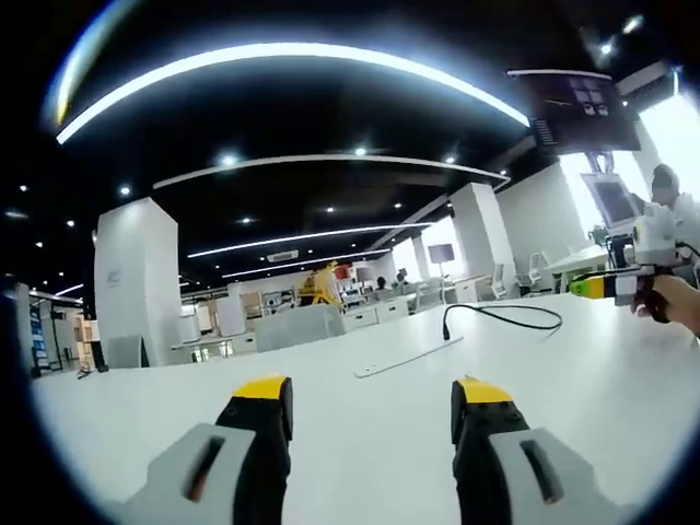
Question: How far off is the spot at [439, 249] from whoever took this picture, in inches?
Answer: The depth is 169.0in.

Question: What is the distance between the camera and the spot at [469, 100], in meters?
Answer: Roughly 2.059m.

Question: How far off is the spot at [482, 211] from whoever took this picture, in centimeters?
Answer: Its depth is about 397.1cm.

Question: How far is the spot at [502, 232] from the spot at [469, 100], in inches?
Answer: Close to 110.7in.

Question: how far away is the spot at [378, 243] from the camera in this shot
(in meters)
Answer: Around 6.031m.

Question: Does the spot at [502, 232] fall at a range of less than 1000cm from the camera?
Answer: yes

